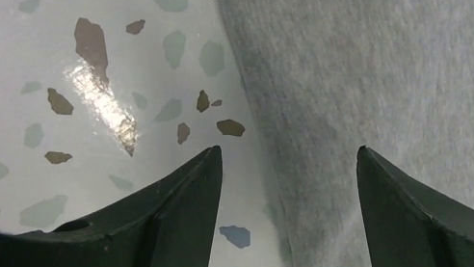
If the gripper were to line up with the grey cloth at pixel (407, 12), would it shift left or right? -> Right
